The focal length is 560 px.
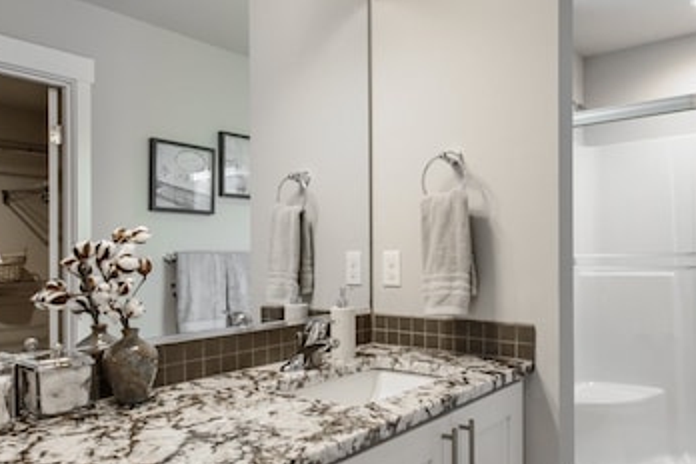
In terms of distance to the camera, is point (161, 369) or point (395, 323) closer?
point (161, 369)

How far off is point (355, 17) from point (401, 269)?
0.87 meters

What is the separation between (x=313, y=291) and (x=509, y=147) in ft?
2.51

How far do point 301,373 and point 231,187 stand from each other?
0.55 m

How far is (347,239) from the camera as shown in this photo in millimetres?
1898

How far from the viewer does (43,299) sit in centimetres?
116

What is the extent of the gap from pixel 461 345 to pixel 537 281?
31 cm

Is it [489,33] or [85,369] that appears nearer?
[85,369]

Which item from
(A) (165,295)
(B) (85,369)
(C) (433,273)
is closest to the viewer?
(B) (85,369)

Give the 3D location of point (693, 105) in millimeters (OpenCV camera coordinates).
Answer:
(1603, -584, 2521)

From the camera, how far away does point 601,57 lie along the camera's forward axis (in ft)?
12.2

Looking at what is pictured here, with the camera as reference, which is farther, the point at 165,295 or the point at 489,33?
the point at 489,33

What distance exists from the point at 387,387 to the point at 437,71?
99 centimetres

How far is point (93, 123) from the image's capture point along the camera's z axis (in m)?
1.30

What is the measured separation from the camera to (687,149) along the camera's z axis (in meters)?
2.98

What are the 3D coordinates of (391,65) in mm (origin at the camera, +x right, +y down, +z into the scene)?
(152, -557, 1916)

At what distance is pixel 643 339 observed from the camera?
2980 millimetres

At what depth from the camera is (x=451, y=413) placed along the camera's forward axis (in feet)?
4.02

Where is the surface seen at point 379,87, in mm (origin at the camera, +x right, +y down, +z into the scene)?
(113, -492, 1948)

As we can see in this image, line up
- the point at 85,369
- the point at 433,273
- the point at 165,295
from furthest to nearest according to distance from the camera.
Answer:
the point at 433,273, the point at 165,295, the point at 85,369

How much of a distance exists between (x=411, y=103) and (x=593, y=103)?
2.45 metres

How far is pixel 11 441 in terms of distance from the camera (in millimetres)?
963

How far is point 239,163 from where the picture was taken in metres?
1.61
